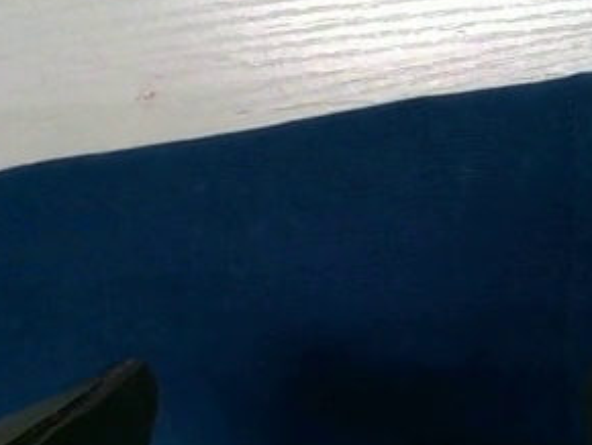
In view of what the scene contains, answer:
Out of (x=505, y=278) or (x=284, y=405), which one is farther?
(x=284, y=405)

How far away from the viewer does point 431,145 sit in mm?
182

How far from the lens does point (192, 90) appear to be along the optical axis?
0.202 m

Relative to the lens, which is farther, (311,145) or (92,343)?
(92,343)

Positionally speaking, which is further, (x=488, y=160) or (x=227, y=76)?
(x=227, y=76)

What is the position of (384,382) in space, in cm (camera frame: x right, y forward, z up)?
(2.2, 19.3, -3.9)

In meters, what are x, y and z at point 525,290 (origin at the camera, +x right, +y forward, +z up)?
(0.052, 0.177, -0.015)

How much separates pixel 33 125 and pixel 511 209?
0.408 ft

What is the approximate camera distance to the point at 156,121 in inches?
8.13

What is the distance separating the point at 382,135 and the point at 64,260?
0.091 meters

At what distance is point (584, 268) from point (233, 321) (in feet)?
0.286

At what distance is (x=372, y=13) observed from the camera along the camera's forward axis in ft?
0.607

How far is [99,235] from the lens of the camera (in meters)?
0.213

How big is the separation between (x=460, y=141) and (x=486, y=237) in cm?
2.2

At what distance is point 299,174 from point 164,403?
7.0cm

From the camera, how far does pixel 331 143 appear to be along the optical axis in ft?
0.626

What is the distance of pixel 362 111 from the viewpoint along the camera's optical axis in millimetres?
188

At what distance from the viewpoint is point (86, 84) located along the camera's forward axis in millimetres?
211

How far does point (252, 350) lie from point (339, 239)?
37 millimetres

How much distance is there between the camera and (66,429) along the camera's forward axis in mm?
114

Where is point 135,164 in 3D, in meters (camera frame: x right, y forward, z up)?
(-0.039, 0.208, 0.014)
